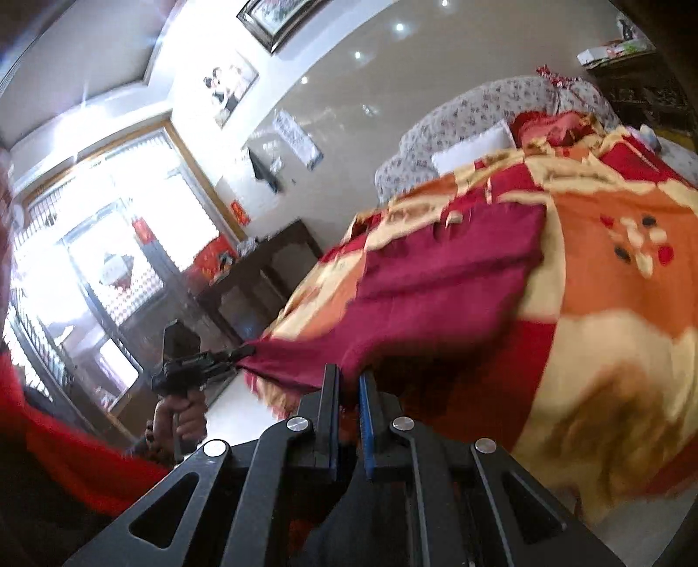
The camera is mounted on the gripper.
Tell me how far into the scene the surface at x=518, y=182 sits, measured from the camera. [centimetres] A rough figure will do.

49 cm

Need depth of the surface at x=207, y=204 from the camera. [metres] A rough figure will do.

2.55 m

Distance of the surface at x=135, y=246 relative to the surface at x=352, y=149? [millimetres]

2142 mm

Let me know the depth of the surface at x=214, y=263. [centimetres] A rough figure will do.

204 cm

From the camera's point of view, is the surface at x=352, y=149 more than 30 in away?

Yes

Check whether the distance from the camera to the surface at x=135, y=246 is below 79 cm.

No

